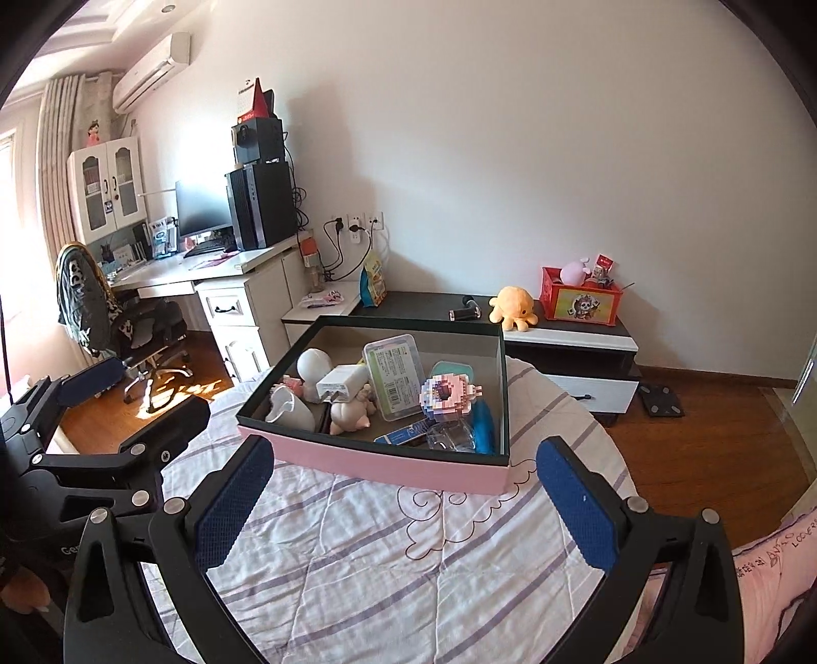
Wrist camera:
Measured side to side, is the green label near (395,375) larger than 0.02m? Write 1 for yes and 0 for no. 1
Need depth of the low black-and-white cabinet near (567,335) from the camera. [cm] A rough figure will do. The camera is 109cm from the low black-and-white cabinet near (567,335).
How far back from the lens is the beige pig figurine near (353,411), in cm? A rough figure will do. Around 33cm.
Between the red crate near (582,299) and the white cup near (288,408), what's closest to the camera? The white cup, I think.
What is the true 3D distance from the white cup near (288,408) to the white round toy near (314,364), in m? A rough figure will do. I get 0.06m.
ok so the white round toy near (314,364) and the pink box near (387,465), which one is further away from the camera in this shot The white round toy is deeper.
